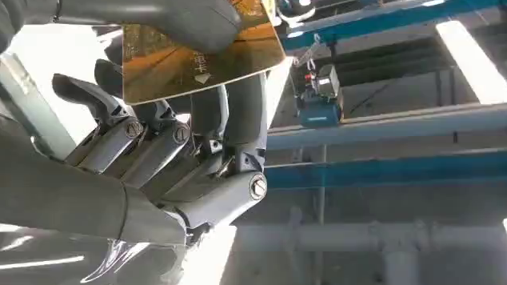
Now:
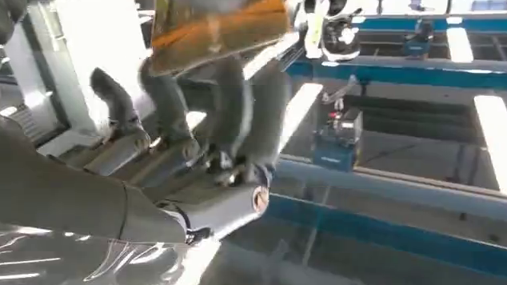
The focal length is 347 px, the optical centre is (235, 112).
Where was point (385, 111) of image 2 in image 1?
[357, 63]
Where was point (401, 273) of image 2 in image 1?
[412, 203]
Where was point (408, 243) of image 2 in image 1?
[410, 175]
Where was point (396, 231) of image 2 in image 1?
[396, 167]
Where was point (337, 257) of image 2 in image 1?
[349, 207]
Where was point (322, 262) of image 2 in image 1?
[337, 216]
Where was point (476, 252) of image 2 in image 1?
[473, 163]
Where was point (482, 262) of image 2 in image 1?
[481, 170]
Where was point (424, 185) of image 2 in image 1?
[410, 117]
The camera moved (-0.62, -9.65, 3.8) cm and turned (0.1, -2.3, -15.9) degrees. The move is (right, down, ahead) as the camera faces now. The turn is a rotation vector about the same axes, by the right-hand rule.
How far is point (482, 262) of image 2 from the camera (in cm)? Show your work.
Match in image 1: (481, 170)
Lens distortion: small
With the camera's turn undone = (481, 170) rotated by (-0.1, 2.3, 15.9) degrees = (476, 241)
Shift in y = 241 - 262 = -21 px
Pixels from centre = 241 - 112 = 129 px
Depth = (focal length * move down - pixels from centre * move ahead) / shift = (347 * (-9.65) - 129 * 3.8) / (-21) = (-3348.55 - 490.2) / (-21) = -3838.75 / (-21) = 182.8 cm
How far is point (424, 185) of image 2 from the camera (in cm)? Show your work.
Match in image 1: (410, 117)
Lens distortion: small
With the camera's turn undone = (410, 117) rotated by (-0.1, 2.3, 15.9) degrees = (419, 168)
Shift in y = 168 - 185 = -17 px
Pixels from centre = 168 - 112 = 56 px
Depth = (focal length * move down - pixels from centre * move ahead) / shift = (347 * (-9.65) - 56 * 3.8) / (-17) = (-3348.55 - 212.8) / (-17) = -3561.35 / (-17) = 209.5 cm
